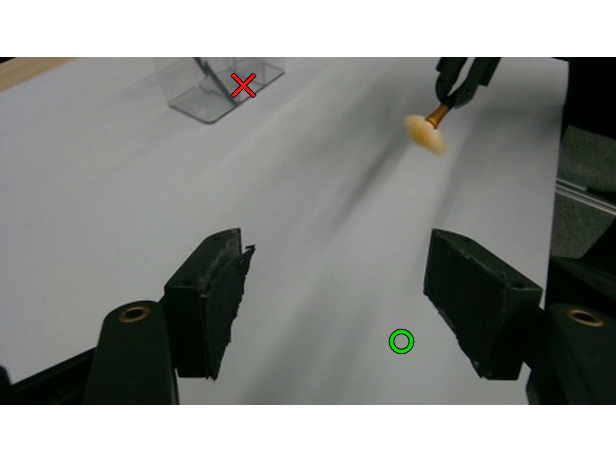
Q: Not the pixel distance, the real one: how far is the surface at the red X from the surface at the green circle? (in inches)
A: 10.8 in
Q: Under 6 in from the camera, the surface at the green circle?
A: no
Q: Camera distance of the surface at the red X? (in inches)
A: 12.3 in
